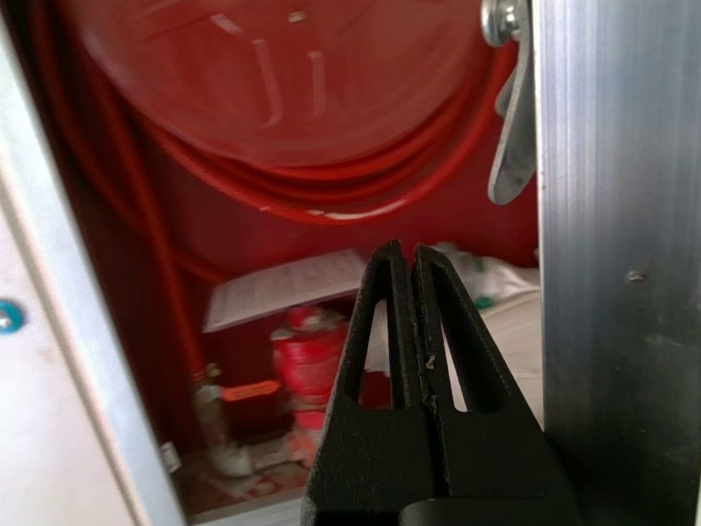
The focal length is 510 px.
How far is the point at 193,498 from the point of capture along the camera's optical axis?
2.247 feet

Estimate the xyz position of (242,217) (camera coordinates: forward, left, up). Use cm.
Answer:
(70.0, 14.5, 6.2)

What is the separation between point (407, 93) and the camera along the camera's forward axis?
0.517 meters

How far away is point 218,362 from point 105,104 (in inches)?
14.05

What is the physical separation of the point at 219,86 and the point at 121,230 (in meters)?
0.230

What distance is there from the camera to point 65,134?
514mm

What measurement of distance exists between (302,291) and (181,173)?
9.02 inches

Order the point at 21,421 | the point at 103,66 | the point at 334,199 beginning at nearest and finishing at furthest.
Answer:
the point at 103,66 → the point at 334,199 → the point at 21,421

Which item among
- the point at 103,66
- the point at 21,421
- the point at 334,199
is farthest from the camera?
the point at 21,421

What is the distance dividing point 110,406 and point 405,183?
0.414 metres

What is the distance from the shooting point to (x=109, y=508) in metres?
0.845

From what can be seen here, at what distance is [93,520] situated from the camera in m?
0.845

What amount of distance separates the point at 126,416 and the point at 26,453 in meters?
0.355

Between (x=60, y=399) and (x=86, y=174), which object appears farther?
(x=60, y=399)

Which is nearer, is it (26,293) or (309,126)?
(309,126)

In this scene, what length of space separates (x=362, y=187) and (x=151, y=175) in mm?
261

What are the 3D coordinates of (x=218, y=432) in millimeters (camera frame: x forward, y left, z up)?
(711, 182, -237)

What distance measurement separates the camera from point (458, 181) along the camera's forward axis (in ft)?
2.377

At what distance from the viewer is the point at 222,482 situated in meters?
0.702

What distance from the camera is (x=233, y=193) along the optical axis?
1.940 feet

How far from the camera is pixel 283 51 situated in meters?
0.484

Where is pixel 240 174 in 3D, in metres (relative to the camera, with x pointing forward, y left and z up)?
(0.598, 0.126, 0.102)

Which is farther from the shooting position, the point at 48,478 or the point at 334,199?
the point at 48,478
